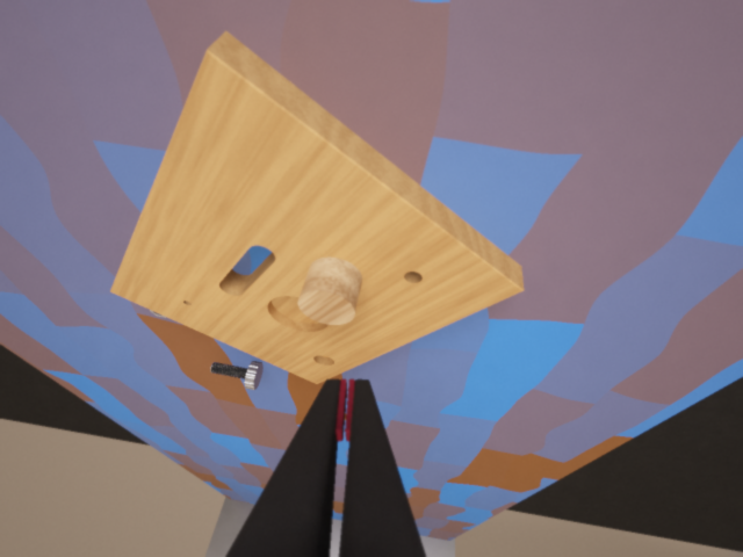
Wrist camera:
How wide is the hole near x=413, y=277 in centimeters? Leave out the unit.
0.7

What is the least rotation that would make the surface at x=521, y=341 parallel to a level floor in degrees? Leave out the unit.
0

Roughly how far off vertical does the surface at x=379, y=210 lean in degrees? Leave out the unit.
90

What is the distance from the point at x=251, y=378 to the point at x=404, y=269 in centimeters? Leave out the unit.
16.0

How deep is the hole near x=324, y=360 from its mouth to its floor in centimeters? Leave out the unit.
0.5

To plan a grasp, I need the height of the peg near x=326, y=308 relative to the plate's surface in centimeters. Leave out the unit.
1.7

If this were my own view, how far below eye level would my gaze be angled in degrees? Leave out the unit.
38

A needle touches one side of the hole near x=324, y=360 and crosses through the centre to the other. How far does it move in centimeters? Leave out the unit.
1.2

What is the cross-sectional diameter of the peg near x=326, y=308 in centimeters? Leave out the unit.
2.3

